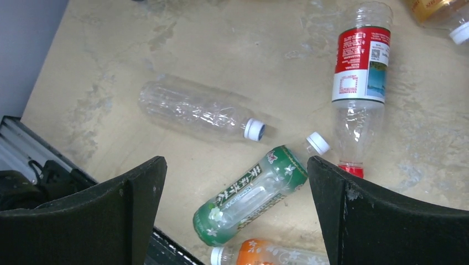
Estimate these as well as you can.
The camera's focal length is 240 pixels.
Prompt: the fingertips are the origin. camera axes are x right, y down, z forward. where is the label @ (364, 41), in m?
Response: 0.152, -0.129, 0.135

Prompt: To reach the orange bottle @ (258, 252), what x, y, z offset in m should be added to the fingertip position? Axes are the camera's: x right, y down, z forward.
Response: 0.027, 0.141, 0.168

